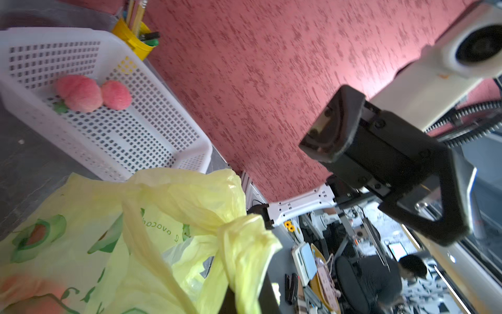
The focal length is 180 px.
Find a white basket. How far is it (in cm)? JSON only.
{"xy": [149, 135], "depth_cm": 48.4}
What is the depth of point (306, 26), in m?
0.592
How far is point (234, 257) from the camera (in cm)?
8.2
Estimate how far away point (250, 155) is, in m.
0.833
